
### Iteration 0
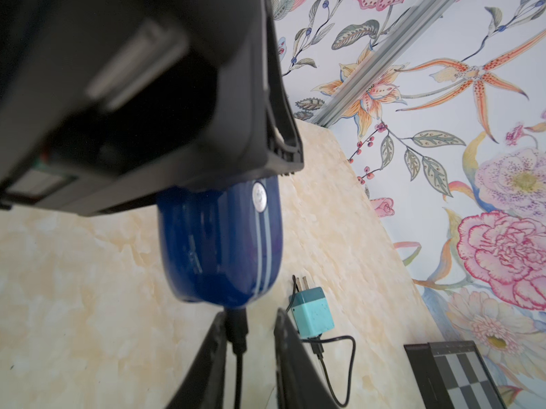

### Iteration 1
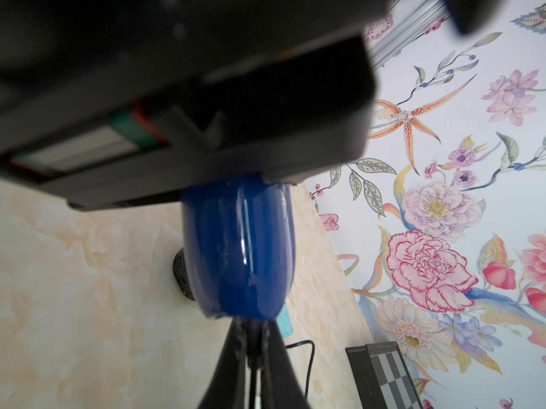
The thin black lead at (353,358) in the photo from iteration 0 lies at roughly 31.8 cm from the camera.
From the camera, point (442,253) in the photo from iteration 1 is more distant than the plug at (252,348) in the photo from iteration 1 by 42.4 cm.
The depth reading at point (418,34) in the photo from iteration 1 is 54.9 cm.
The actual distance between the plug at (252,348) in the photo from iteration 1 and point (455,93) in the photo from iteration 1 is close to 63.3 cm.
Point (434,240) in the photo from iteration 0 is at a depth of 51.7 cm.
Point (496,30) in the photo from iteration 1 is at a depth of 48.4 cm.
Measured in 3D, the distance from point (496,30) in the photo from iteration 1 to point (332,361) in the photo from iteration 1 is 65.5 cm.
